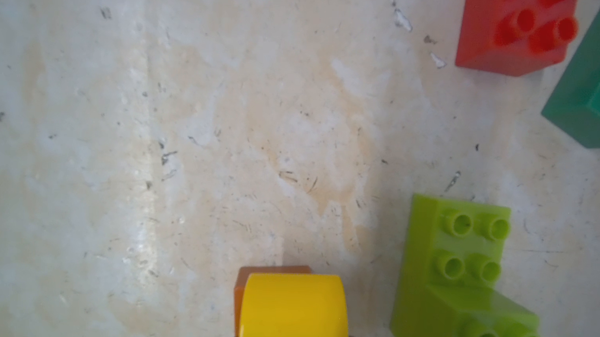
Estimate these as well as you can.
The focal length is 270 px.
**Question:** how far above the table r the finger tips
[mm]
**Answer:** 26 millimeters

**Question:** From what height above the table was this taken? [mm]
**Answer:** 114 millimeters

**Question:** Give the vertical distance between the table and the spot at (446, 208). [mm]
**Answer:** 17 millimeters

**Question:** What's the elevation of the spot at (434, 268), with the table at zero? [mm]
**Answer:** 18 millimeters

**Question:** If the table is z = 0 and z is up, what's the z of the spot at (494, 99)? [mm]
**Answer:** 0 millimeters

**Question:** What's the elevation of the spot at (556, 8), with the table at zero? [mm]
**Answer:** 19 millimeters

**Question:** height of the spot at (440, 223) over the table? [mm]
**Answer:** 18 millimeters

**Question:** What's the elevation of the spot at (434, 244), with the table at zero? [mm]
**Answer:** 18 millimeters

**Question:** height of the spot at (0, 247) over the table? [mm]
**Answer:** 0 millimeters

